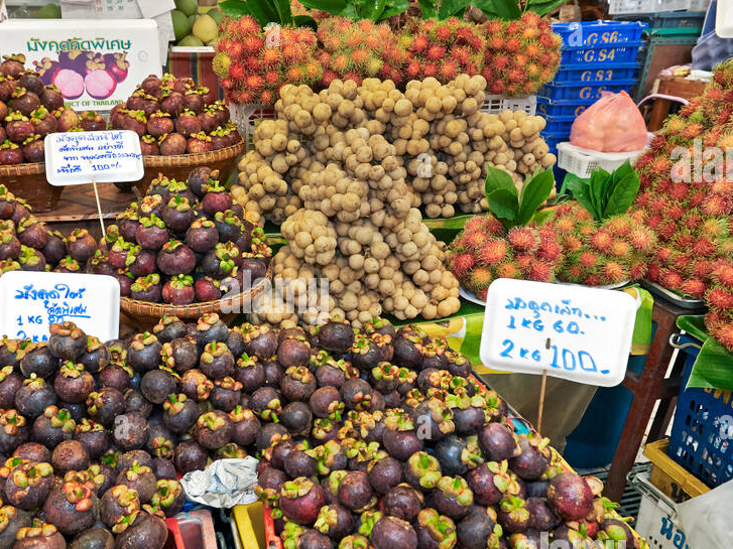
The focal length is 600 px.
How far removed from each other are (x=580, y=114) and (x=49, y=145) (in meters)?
2.82

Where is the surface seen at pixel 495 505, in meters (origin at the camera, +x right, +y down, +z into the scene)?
(0.25, 0.46, 1.21)

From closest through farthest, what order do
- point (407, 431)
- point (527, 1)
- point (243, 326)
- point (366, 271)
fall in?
point (407, 431) → point (243, 326) → point (366, 271) → point (527, 1)

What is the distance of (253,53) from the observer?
2489 mm

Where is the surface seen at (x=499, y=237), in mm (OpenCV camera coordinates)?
(469, -123, 2347)

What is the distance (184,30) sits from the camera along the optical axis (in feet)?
16.7

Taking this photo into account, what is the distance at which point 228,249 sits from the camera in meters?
1.87

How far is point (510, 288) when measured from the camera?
160 centimetres

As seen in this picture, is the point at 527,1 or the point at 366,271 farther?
the point at 527,1

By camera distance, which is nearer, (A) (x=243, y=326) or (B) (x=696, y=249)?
(A) (x=243, y=326)

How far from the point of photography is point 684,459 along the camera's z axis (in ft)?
7.38

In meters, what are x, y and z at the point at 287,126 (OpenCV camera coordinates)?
(-0.29, -0.52, 2.21)

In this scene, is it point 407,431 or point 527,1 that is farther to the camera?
point 527,1

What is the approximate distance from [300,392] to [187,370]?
0.30 meters

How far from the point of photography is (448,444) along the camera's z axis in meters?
1.28

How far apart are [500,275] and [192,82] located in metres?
1.62

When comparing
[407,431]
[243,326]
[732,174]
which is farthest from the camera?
[732,174]

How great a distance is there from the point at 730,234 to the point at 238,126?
6.21 ft

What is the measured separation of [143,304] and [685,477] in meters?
1.89

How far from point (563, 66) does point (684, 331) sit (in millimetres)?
2152

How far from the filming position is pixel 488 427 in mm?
1308

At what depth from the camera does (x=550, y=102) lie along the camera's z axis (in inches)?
151

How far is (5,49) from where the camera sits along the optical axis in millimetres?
3430
